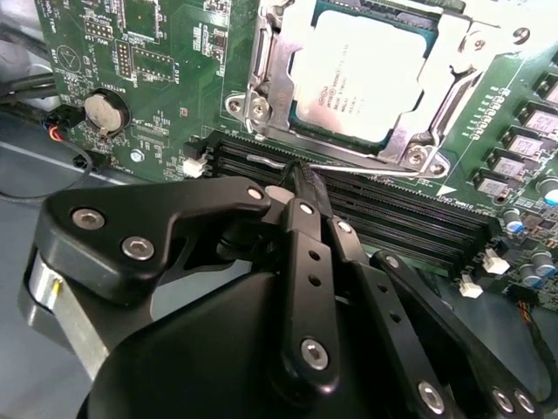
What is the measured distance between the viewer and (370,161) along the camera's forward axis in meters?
0.157

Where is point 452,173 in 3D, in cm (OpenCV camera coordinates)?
(7.7, -1.5, 15.2)

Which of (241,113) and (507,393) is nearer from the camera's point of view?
(507,393)

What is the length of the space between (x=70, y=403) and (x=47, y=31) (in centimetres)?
15.9

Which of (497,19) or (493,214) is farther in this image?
(493,214)

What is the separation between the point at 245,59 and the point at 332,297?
10.6 cm

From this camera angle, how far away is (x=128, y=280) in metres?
0.068

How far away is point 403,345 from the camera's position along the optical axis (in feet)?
0.256

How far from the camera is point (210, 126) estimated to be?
169mm

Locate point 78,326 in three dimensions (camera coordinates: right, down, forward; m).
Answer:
(-0.040, 0.024, 0.069)

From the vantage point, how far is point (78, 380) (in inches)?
4.94

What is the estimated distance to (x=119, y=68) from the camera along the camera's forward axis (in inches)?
6.36

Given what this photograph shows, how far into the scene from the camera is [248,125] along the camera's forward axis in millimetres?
157

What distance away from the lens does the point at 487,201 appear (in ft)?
0.514

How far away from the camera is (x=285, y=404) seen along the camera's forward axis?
0.206 ft

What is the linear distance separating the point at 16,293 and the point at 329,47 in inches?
6.31

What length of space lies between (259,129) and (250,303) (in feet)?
0.318

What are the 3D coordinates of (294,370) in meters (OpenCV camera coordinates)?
(0.003, 0.029, 0.062)

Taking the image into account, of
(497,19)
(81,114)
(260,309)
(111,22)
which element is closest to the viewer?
(260,309)

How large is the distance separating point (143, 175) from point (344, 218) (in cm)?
11.9

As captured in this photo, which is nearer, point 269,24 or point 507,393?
point 507,393

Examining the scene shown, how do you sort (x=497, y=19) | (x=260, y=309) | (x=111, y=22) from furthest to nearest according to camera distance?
1. (x=111, y=22)
2. (x=497, y=19)
3. (x=260, y=309)

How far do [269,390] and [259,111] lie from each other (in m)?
0.116
